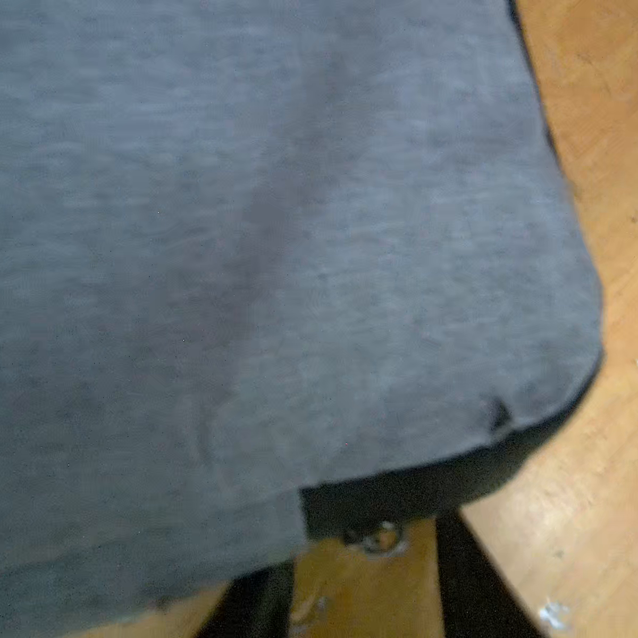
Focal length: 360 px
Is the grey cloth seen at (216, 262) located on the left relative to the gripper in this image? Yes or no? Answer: yes
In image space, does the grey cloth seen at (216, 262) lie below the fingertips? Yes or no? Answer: No.
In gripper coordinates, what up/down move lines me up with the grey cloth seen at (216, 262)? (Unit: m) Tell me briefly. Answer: Go 0.063 m up.
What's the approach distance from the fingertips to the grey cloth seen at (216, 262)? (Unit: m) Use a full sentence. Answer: For the fingertips to be even with the grey cloth seen at (216, 262), the arm must advance 0.012 m.
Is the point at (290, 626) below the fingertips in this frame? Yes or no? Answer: Yes.
